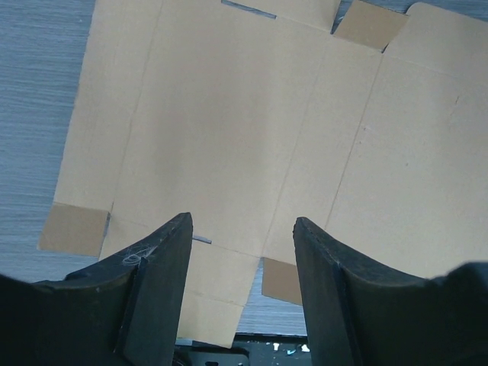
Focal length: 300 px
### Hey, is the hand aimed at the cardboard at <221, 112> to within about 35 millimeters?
No

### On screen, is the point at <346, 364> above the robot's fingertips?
No.

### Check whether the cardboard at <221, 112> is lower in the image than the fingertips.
No.

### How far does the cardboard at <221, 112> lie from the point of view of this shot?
Depth: 329 millimeters.

